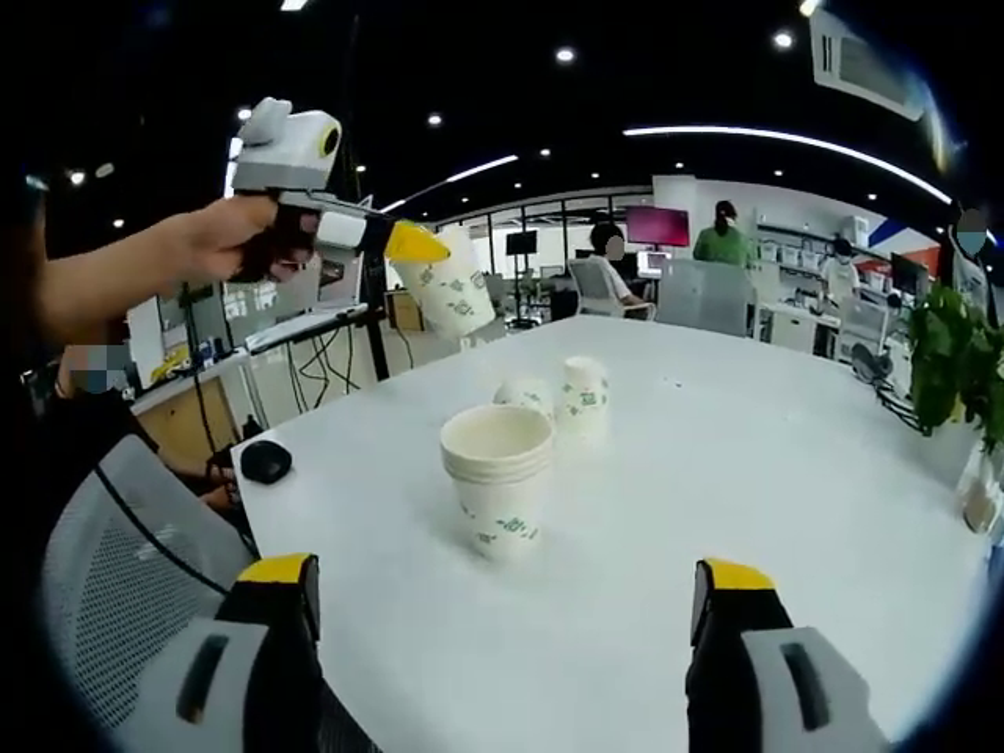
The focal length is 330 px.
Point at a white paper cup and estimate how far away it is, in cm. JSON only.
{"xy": [584, 416], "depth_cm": 38.2}
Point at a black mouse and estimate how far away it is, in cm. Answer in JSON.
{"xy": [267, 461], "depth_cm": 34.2}
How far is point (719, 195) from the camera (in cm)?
328.5
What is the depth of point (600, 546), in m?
0.234
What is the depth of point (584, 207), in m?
4.721
